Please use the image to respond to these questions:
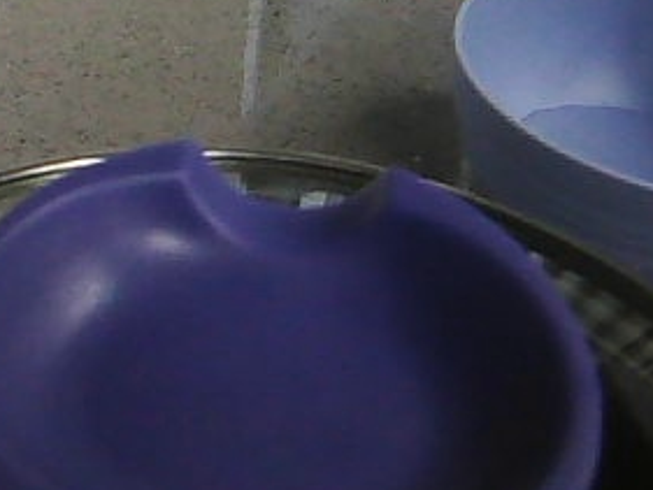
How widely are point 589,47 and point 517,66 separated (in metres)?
0.03

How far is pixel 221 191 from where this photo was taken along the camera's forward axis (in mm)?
119

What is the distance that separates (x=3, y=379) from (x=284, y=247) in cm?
3.2

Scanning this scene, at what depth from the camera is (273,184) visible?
19.8 centimetres

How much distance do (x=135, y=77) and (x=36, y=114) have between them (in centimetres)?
4.7

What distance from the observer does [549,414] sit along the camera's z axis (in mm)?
105

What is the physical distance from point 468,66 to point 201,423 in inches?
11.75

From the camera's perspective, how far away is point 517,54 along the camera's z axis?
438mm

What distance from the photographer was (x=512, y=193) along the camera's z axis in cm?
38.4

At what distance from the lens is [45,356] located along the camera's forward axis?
10.5 centimetres

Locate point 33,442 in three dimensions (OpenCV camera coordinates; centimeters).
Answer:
(-2.5, 1.7, 9.8)

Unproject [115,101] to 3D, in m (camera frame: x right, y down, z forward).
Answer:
(-0.084, -0.057, 0.446)

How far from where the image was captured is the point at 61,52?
467 millimetres

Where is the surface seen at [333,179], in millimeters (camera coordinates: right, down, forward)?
(1, -11, 200)

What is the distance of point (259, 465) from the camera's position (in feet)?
0.33

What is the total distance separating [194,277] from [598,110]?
14.19 inches

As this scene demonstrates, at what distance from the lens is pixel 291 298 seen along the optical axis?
115mm
